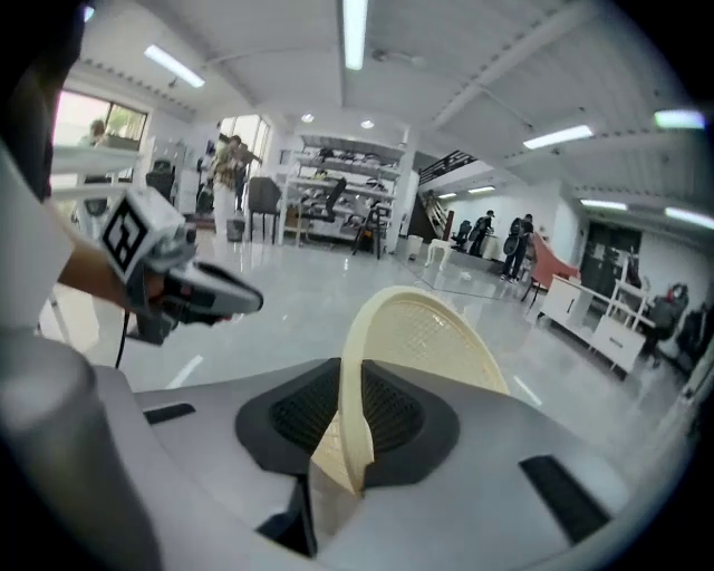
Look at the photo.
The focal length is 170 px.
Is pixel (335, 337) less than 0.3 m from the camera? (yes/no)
No

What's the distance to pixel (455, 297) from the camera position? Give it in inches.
50.6 in

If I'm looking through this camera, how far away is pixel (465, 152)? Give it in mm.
2867 mm

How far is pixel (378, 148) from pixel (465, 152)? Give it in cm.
218.4 cm

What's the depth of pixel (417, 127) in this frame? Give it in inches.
104.1 in

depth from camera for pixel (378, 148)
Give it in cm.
257.2 cm

